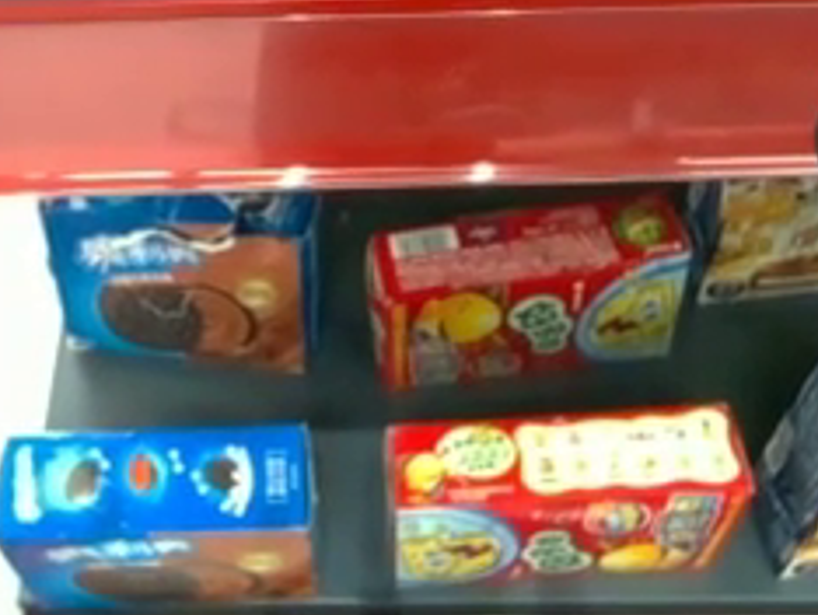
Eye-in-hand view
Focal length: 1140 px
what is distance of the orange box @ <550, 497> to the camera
Around 0.477 metres

